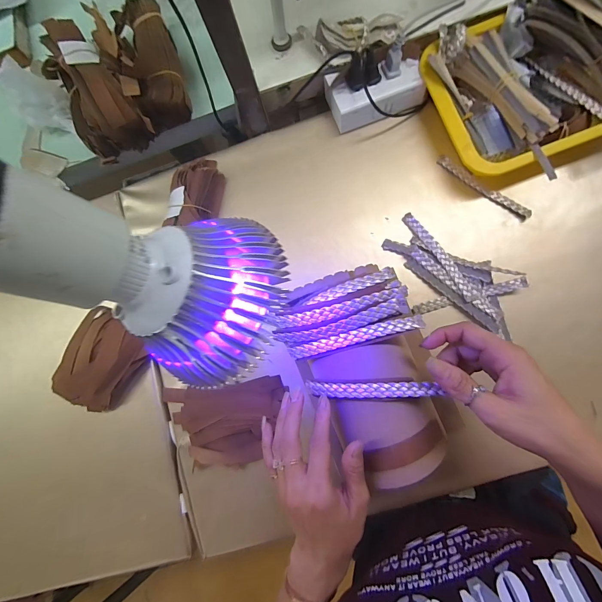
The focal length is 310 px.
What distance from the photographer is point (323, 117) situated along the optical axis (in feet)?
1.473

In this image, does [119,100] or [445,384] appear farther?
[119,100]

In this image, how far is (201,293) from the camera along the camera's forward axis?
0.416ft

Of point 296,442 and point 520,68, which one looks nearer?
point 296,442

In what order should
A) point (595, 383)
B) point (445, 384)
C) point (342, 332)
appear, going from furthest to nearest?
point (595, 383) → point (342, 332) → point (445, 384)

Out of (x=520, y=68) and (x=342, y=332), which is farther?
(x=520, y=68)

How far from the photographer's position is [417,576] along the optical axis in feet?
0.782

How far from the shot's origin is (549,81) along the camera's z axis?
0.388 meters

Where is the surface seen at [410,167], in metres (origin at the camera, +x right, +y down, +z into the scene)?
(0.150, -0.182, 0.420)

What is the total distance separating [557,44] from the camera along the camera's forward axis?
1.256ft

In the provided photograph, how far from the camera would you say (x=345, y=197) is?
1.424 feet

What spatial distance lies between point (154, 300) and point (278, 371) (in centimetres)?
30.5

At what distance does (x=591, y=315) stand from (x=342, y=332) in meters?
0.325

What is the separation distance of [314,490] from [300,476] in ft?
0.049

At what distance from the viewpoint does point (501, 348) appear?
242 mm

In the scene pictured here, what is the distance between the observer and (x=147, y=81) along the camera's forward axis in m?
0.395

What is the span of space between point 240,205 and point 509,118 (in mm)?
356

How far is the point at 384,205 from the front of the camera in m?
0.420

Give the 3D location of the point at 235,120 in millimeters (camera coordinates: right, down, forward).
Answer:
(-96, -263, 448)

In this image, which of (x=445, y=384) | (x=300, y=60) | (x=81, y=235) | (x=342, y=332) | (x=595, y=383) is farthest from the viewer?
(x=300, y=60)

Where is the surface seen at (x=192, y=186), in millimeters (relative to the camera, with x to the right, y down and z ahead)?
(-145, -152, 411)

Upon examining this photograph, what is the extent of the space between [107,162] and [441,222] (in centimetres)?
46.9

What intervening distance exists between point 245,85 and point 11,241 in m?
0.383
